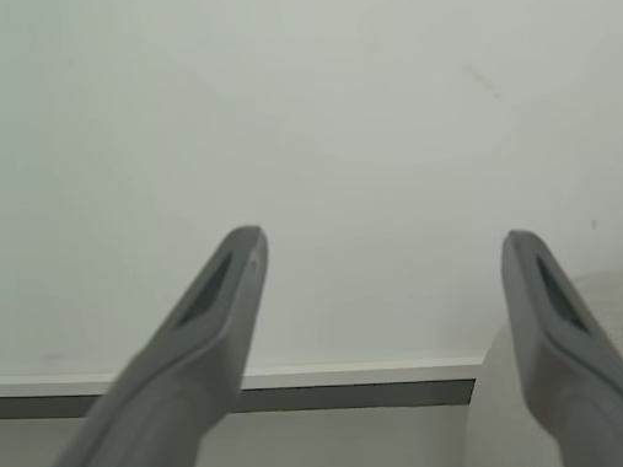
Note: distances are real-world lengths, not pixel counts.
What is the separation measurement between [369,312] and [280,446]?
0.678ft

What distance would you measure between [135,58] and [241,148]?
0.137m

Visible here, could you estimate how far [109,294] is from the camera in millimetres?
778

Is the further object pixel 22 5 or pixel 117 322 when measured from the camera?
pixel 117 322

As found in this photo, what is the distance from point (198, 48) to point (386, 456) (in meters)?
0.517

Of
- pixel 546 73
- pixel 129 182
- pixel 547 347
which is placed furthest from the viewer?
pixel 129 182

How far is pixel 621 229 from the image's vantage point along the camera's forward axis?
0.644m

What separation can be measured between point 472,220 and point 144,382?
24.38 inches

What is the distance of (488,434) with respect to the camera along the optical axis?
0.412 m

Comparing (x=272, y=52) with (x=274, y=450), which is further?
(x=274, y=450)

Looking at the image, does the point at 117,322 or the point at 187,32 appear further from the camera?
the point at 117,322

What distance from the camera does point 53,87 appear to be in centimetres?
66.1

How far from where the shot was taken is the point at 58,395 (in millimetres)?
853

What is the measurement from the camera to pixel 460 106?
0.606m

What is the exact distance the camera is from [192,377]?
0.275 ft

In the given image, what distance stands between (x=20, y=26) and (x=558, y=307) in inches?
26.59

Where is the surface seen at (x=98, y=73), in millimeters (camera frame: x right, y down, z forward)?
(-218, -167, 646)

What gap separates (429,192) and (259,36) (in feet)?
0.793

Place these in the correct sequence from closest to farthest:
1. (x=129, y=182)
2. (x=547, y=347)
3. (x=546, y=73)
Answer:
(x=547, y=347) → (x=546, y=73) → (x=129, y=182)

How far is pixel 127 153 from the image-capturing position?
68.4 centimetres

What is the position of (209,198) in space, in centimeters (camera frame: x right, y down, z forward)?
(-11.4, -4.1, 69.7)

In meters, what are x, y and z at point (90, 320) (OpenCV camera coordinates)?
(-0.276, 0.107, 0.802)

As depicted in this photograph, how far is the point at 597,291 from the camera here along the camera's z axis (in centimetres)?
40.3
